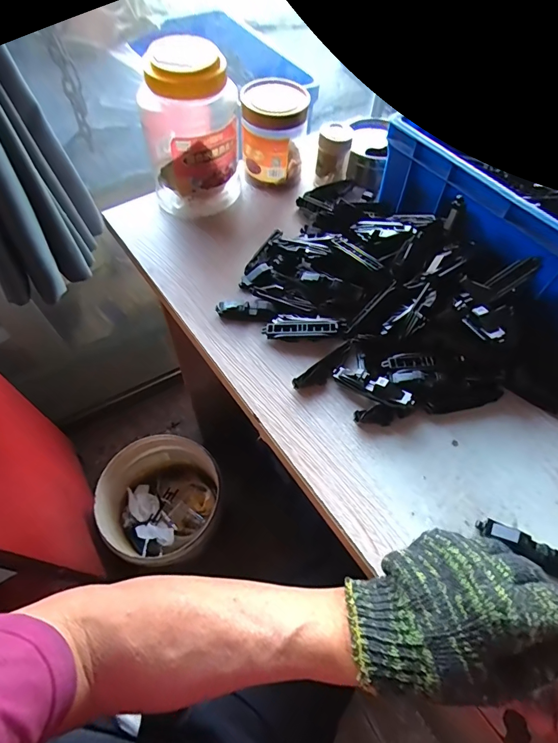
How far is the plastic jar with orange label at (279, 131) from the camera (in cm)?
55.1
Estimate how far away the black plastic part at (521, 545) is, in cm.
33.2
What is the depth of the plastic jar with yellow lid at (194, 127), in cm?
49.9
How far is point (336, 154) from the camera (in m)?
0.538
